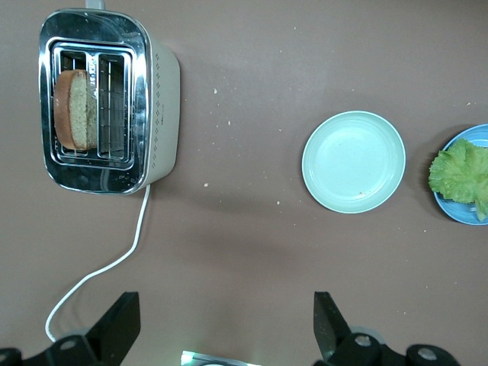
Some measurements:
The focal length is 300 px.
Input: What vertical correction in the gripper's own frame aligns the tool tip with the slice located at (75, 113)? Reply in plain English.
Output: The up/down move of the end effector in its own frame that lines it up with the slice located at (75, 113) is 13.5 centimetres up.
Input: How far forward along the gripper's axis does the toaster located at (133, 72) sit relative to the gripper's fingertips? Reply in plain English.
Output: To be level with the toaster, the gripper must still advance 24.5 centimetres.
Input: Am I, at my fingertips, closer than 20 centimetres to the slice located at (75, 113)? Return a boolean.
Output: false
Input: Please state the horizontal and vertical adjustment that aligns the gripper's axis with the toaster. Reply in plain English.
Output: Depth aside, aligning with the toaster needs a move of 14.1 centimetres to the left and 19.4 centimetres up.
